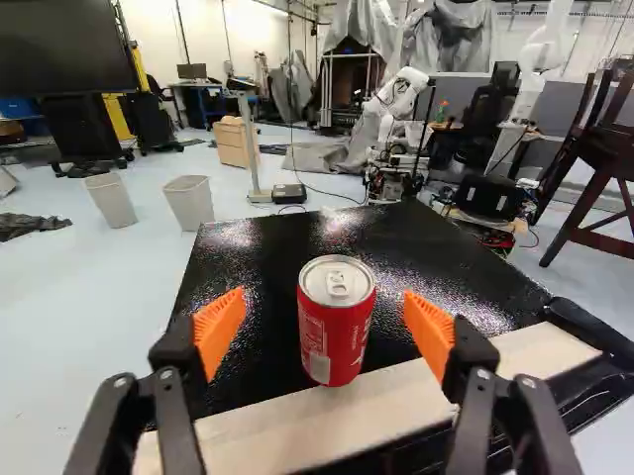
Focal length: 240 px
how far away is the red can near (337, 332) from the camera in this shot 16 centimeters
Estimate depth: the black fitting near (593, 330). 24 centimeters
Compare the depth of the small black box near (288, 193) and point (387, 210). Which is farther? the small black box near (288, 193)
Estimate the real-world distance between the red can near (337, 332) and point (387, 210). 39 centimeters
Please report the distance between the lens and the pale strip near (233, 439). 18 centimeters
